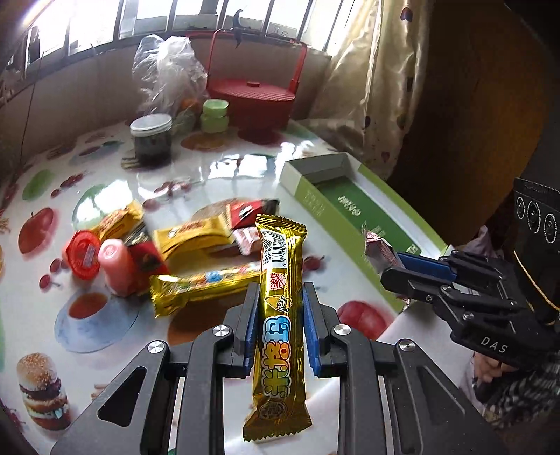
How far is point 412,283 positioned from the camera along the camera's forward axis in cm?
12.1

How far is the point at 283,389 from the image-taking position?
81 mm

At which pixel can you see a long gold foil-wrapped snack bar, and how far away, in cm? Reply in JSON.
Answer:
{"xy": [278, 297], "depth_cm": 10.4}

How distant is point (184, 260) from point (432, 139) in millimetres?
1021

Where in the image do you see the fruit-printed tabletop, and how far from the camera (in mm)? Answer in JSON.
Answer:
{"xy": [217, 167], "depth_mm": 306}

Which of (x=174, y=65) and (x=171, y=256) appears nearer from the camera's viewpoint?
(x=171, y=256)

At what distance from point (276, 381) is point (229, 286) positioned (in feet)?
0.322

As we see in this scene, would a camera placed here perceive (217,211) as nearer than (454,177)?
Yes

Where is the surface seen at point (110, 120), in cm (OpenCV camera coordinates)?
(-42.4, -29.0, 35.9)

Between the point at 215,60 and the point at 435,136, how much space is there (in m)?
0.893

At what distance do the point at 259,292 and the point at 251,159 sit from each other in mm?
278

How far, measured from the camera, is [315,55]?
22.30 inches

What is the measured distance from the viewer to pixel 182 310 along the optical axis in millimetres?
167

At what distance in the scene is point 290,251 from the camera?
12.3 cm

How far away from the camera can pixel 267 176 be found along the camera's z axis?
1.038 feet

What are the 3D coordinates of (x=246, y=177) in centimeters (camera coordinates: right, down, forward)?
(-4.7, -8.3, 30.3)

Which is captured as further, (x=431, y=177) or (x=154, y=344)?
(x=431, y=177)

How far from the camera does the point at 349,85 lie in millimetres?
627

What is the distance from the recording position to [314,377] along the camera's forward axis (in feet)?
0.510
